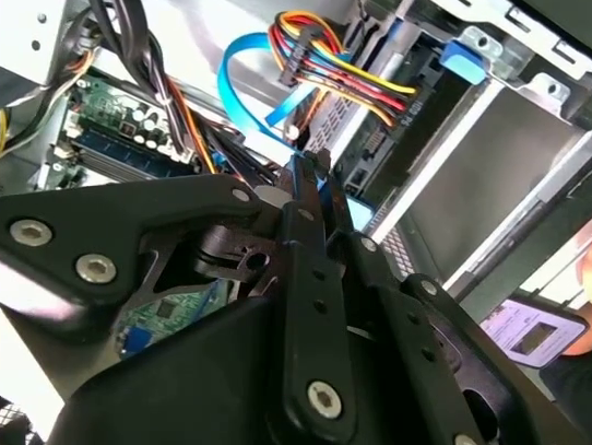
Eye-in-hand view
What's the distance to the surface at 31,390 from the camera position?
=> about 6.8 centimeters
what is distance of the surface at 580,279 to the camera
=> about 42.8 centimeters
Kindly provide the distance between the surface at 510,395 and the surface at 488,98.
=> about 12.1 centimeters
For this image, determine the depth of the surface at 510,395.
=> about 9.7 centimeters
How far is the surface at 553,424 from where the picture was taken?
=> about 9.1 centimeters
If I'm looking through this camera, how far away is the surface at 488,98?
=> about 17.5 centimeters
